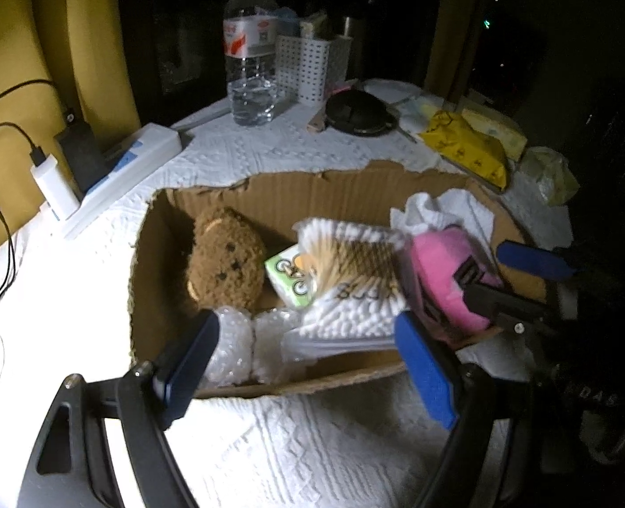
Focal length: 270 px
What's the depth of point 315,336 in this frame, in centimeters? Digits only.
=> 13.8
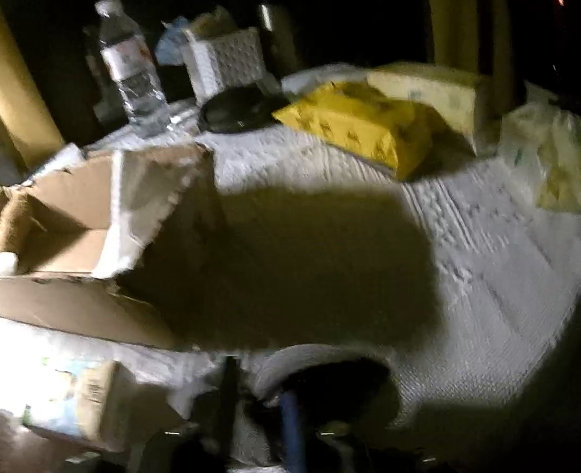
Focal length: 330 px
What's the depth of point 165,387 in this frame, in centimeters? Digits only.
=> 15.8
